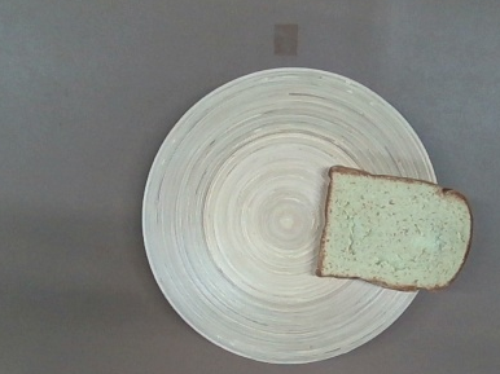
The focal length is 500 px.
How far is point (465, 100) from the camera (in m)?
0.51
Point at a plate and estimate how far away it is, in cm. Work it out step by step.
Position in the image: (248, 214)
Endpoints: (260, 360), (308, 68)
Apparent span = sqrt((308 - 260)^2 + (360 - 68)^2) = 296 px
Physical span: about 30.4 cm
Depth = focal length * physical span / apparent span = 500 * 30.4 / 296 = 51.4 cm
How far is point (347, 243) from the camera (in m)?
0.51
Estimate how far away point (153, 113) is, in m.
0.53
